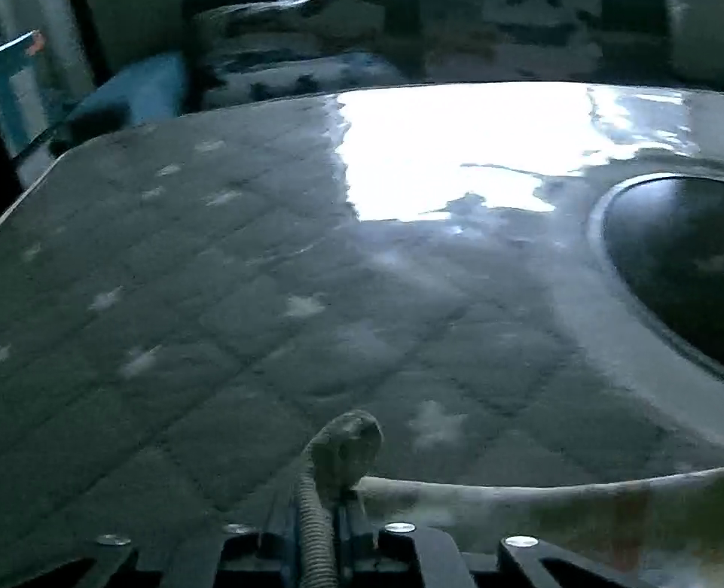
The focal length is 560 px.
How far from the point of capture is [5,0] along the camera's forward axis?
9.581 feet

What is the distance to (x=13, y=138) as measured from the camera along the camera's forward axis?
8.697 feet

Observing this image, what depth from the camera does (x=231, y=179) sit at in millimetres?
418

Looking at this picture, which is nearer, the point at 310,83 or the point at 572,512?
the point at 572,512

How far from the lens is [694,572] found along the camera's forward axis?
0.140 metres

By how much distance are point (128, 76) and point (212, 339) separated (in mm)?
1426

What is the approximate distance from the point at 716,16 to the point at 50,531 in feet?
7.202

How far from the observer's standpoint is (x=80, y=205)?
1.408 ft

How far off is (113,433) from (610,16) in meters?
1.986

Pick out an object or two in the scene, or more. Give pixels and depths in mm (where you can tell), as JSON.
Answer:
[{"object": "quilted table cover", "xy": [163, 330], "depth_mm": 279}, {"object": "ribbed sleeve cuff", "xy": [343, 450]}]

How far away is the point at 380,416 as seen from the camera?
8.68 inches

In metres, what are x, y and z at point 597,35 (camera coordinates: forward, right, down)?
(1.594, 0.779, -0.872)

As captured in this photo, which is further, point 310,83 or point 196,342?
point 310,83

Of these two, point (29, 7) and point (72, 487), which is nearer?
point (72, 487)

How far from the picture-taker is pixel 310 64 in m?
1.552

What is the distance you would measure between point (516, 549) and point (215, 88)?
64.22 inches

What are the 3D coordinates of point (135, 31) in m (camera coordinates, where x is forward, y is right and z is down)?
(1.734, -0.775, -0.969)

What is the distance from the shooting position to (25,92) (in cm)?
274.9
